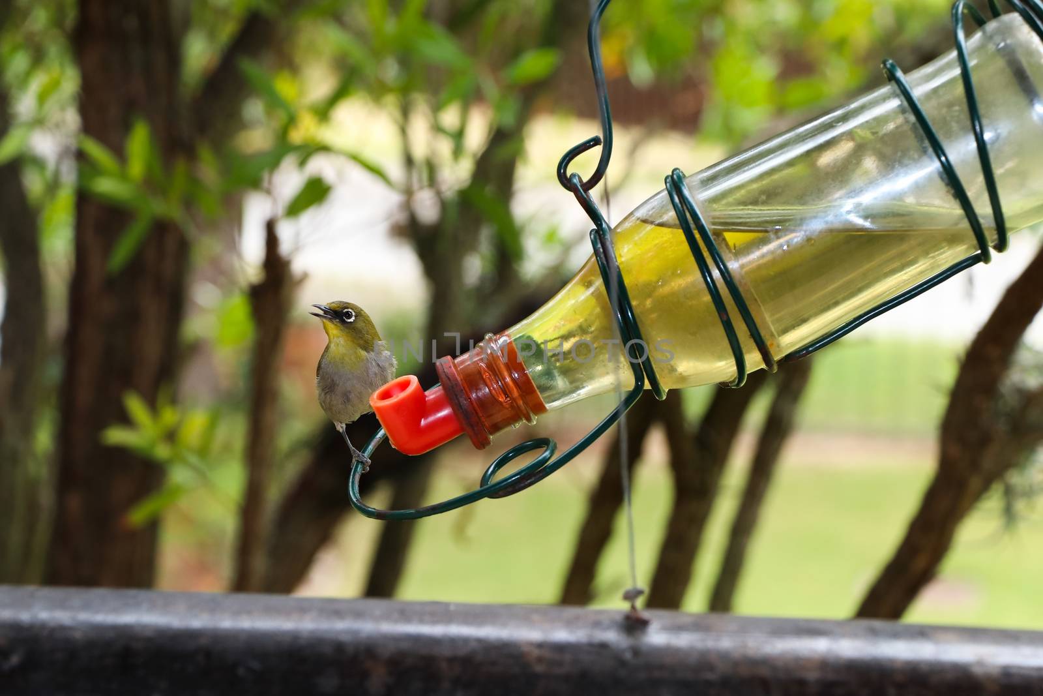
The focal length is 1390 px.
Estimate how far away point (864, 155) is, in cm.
68.5
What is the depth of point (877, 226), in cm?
67.0
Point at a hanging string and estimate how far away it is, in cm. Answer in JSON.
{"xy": [624, 451], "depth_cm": 62.7}
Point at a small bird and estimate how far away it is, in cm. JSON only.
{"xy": [351, 366], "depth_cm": 58.6}
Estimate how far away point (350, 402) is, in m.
0.594
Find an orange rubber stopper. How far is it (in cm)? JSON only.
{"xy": [414, 415], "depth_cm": 59.9}
